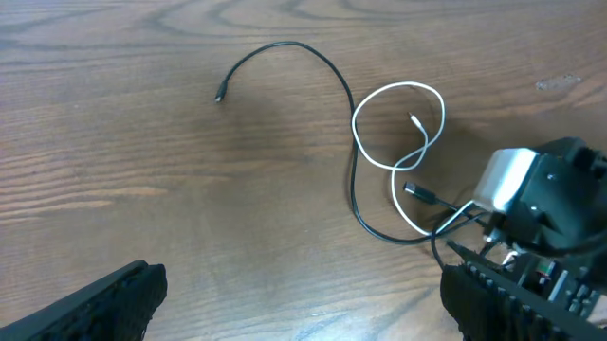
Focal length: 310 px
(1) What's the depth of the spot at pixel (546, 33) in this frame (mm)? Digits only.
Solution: 508
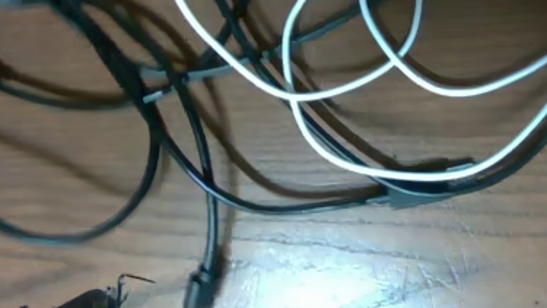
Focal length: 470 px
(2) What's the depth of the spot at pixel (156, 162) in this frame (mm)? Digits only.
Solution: 240
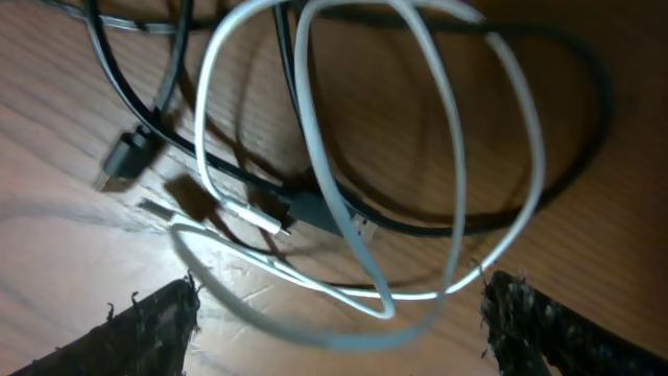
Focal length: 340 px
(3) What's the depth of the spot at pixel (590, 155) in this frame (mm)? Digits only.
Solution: 147
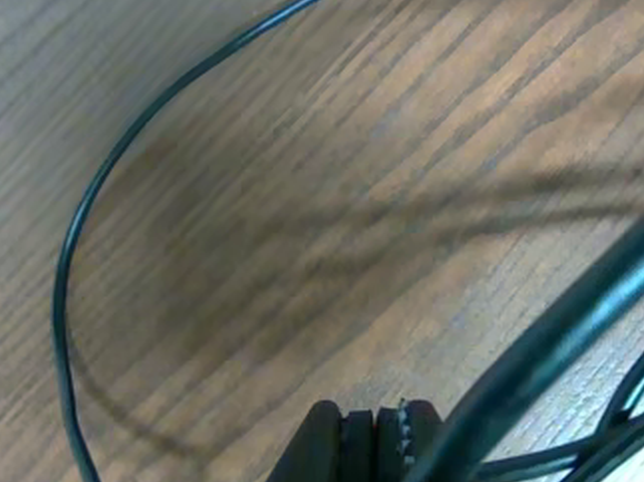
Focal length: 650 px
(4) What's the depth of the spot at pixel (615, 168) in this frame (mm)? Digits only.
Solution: 211
